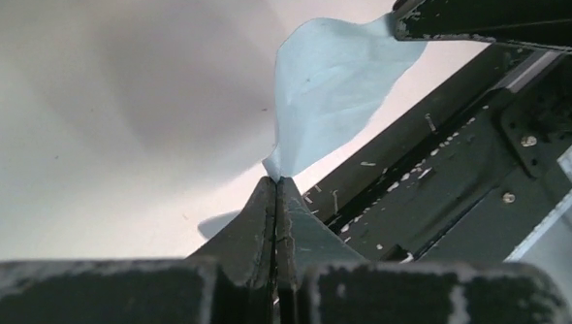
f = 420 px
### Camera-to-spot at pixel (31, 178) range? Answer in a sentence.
From where the picture was taken, the spot at pixel (31, 178) is about 26.5 centimetres away.

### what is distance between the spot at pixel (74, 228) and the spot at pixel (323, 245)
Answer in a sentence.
Between the spot at pixel (74, 228) and the spot at pixel (323, 245), the distance is 23.8 centimetres.

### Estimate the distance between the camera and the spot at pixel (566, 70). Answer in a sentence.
The camera's distance to the spot at pixel (566, 70) comes out to 36.7 centimetres.

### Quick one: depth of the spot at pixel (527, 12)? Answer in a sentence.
The camera's distance to the spot at pixel (527, 12) comes out to 14.3 centimetres.

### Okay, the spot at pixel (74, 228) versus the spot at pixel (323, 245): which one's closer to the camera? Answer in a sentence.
Between the spot at pixel (74, 228) and the spot at pixel (323, 245), the one closer to the camera is the spot at pixel (323, 245).

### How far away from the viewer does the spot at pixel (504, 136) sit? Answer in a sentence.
Along the camera's viewing axis, the spot at pixel (504, 136) is 36.3 centimetres out.

